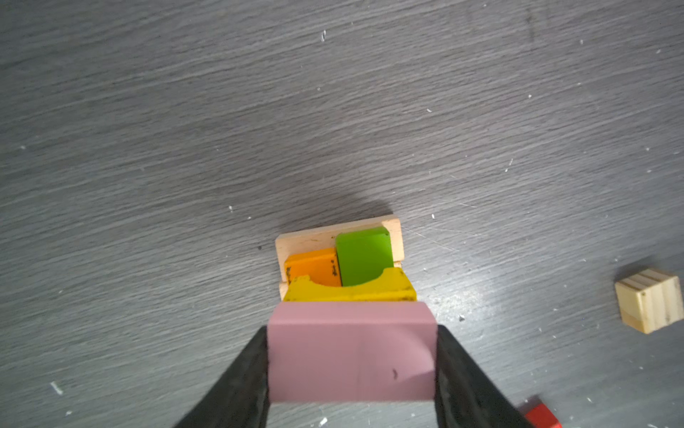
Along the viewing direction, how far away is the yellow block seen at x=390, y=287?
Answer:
11.1 cm.
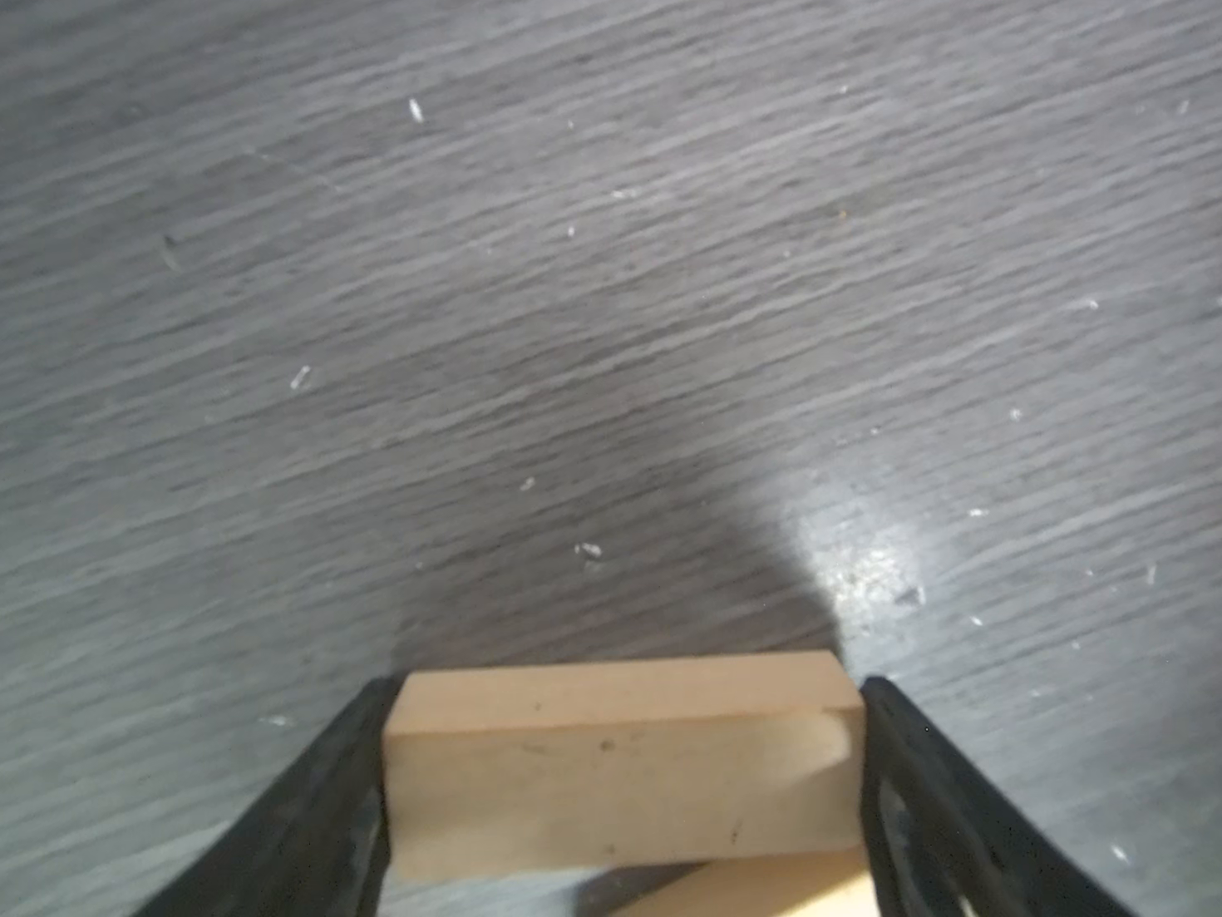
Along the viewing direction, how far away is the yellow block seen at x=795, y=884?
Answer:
9.4 cm.
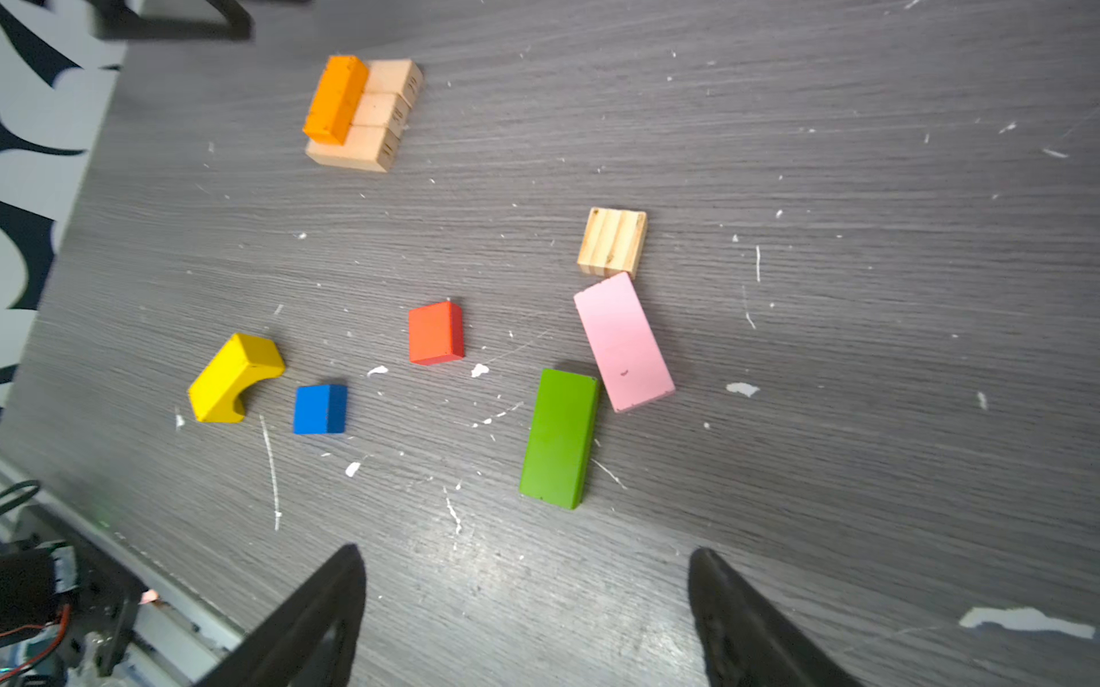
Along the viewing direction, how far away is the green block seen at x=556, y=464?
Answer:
18.5 cm.
